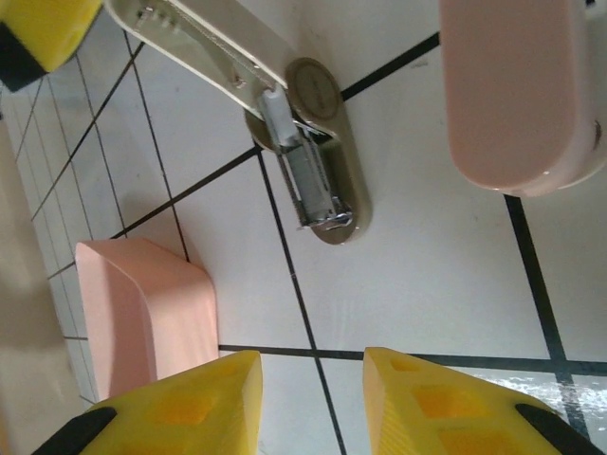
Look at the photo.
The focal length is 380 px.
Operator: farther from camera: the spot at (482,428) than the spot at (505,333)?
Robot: no
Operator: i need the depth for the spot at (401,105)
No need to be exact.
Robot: I'd say 122 mm.
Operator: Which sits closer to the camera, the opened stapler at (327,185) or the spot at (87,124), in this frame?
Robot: The opened stapler at (327,185) is nearer.
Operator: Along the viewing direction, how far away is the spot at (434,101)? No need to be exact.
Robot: 114 mm or so.
